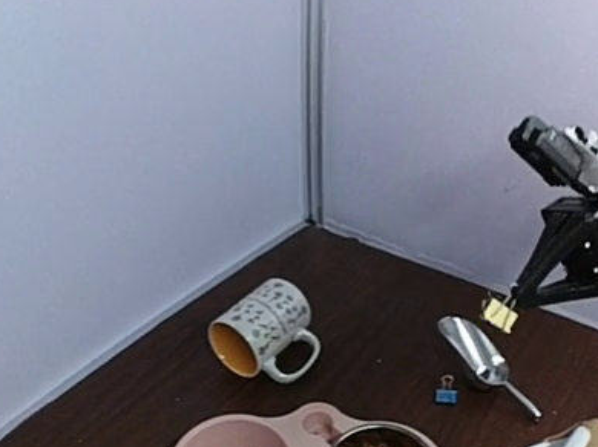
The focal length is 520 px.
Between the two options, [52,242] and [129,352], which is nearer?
[52,242]

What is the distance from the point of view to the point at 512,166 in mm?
766

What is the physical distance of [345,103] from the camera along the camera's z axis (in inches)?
36.81

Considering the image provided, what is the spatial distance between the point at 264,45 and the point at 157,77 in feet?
0.73

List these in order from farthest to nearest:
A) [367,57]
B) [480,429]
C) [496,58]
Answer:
[367,57] > [496,58] > [480,429]

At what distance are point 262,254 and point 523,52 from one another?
55.8 centimetres

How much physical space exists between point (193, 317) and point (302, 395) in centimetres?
24.0

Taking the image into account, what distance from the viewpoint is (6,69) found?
527mm

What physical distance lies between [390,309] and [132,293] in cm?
39.6

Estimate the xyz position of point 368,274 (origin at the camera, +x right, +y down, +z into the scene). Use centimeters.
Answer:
(11.8, 8.7, 86.2)

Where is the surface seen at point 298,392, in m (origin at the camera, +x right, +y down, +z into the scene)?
(-0.004, 0.214, 0.633)

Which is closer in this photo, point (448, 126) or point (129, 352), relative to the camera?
point (129, 352)

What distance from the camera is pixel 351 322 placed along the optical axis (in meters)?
0.75

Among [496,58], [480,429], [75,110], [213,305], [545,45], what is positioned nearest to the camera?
[480,429]

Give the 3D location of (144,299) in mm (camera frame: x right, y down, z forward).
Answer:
(-242, 112, 778)

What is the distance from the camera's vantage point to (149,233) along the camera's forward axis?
0.76m

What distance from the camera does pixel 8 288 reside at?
58.8 cm

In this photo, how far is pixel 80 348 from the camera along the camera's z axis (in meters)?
0.69

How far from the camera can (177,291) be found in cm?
83.0

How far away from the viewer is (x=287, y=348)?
70.9 centimetres

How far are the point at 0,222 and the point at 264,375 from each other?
39.3cm

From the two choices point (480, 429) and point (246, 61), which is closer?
point (480, 429)

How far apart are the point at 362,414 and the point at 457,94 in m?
0.51
